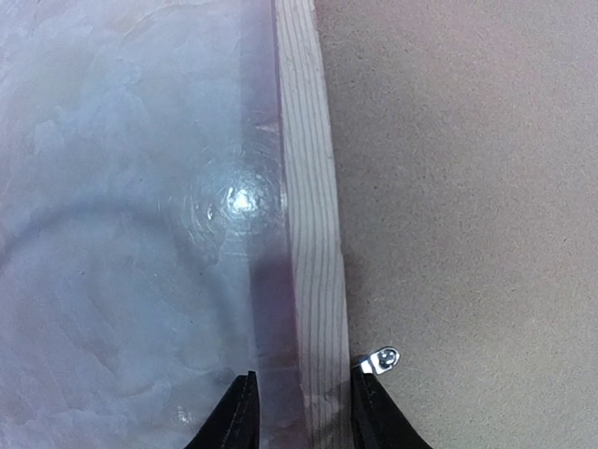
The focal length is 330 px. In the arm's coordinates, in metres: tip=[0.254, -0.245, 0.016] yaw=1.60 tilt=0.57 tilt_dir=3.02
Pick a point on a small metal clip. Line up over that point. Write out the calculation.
Small metal clip: at (380, 360)
Spot straight below the gripper: (302, 383)
Error right in the image: about 0.028 m
Error up in the image: about 0.004 m
Image right, in the arm's axes = (cos(yaw), sin(yaw)) = (cos(1.60), sin(1.60)) = (-0.029, 1.000)
Image up, in the arm's axes = (-sin(yaw), cos(yaw)) = (-1.000, -0.029)
Move = error right * image right + error up * image up = 0.028 * (-0.029, 1.000) + 0.004 * (-1.000, -0.029) = (-0.005, 0.028) m
Goal = tip + move = (0.254, -0.245) + (-0.005, 0.028) = (0.249, -0.217) m
Length of the move = sqrt((-0.005)^2 + 0.028^2) = 0.028 m
Lined up before moving (within 0.02 m)? 0.028 >= 0.02, so no
